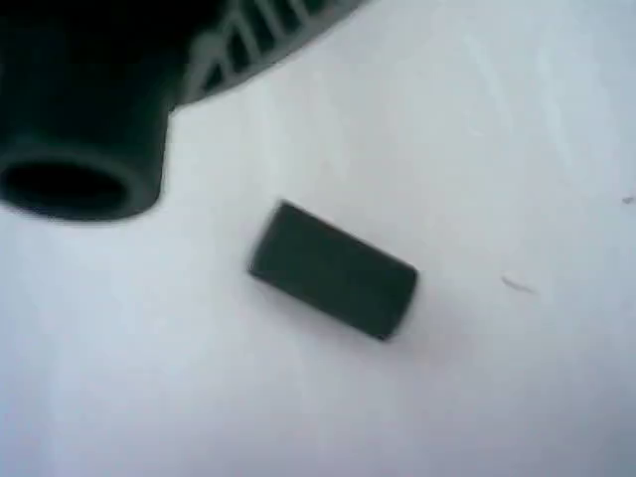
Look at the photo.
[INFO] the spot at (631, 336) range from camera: 23.9 cm
